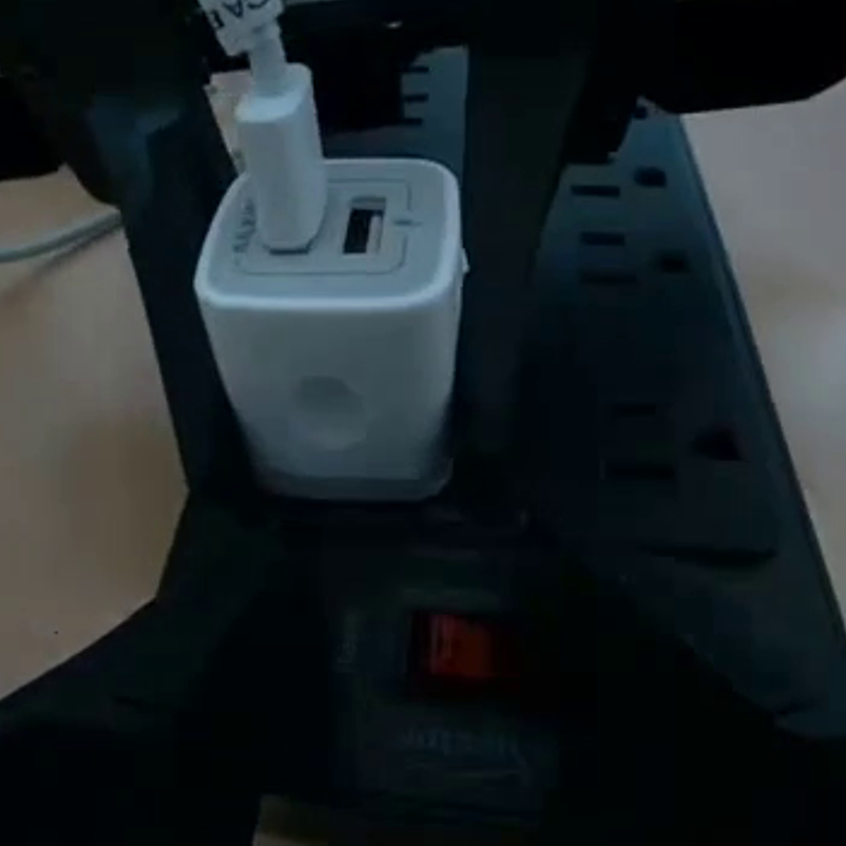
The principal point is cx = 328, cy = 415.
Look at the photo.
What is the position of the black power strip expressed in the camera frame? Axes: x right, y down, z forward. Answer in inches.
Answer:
2.1, -0.5, 5.1
